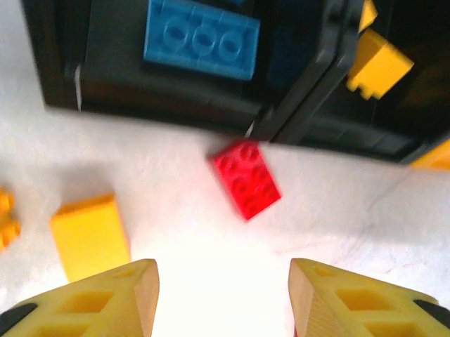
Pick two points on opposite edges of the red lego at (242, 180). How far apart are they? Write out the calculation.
True size ~ 3.2 cm
Endpoints: (225, 190), (268, 166)
Size in the image = sqrt((268 - 225)**2 + (190 - 166)**2) = 49 px
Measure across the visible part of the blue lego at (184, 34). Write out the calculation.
True size ~ 6.3 cm
Endpoints: (146, 26), (256, 49)
Size in the image = sqrt((256 - 146)**2 + (49 - 26)**2) = 112 px
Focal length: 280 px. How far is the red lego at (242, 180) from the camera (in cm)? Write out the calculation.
Depth = focal length * true size / size in the image = 280 * 3.2 / 49 = 18.3 cm
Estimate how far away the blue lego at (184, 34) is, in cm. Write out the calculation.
Depth = focal length * true size / size in the image = 280 * 6.3 / 112 = 15.8 cm
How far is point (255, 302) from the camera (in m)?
0.216
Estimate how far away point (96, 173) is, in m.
0.167
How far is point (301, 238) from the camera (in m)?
0.223
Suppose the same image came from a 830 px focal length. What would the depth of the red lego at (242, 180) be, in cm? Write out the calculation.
Depth = focal length * true size / size in the image = 830 * 3.2 / 49 = 54.2 cm
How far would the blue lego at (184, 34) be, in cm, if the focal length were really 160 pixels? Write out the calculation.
Depth = focal length * true size / size in the image = 160 * 6.3 / 112 = 9.0 cm
